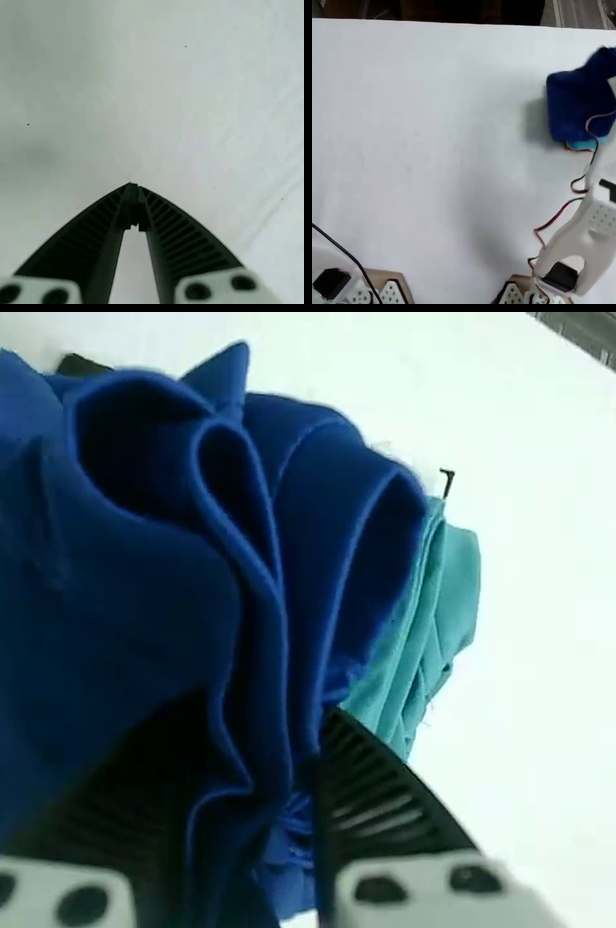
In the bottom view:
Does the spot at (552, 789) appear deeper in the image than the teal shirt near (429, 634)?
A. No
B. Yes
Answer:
B
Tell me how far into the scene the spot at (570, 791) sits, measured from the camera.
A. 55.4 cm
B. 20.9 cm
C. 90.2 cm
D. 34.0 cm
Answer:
D
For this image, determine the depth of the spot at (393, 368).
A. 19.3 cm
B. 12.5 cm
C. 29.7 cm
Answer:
C
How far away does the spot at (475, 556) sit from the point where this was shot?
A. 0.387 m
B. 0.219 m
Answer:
B
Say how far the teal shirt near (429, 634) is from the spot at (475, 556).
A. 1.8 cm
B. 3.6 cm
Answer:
B
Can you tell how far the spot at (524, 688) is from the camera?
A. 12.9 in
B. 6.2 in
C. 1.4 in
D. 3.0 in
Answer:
A
